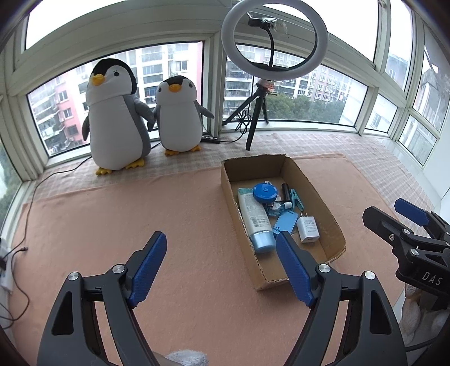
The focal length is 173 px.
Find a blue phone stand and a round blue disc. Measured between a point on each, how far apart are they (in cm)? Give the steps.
Blue phone stand: at (285, 221), depth ≈ 31.9 cm
Round blue disc: at (263, 193), depth ≈ 32.1 cm
Difference in the image plane ≈ 7.2 cm
Depth difference = 32.1 - 31.9 = 0.2 cm
Distance = √(difference in the image plane² + depth difference²) = √(7.2² + 0.2²) = 7.2 cm
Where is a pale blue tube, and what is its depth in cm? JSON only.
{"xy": [254, 213], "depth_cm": 29.8}
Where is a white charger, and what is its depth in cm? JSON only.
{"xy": [308, 226], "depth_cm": 28.7}
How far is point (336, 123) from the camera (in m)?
0.727
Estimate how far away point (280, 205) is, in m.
0.330
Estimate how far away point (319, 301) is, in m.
0.049
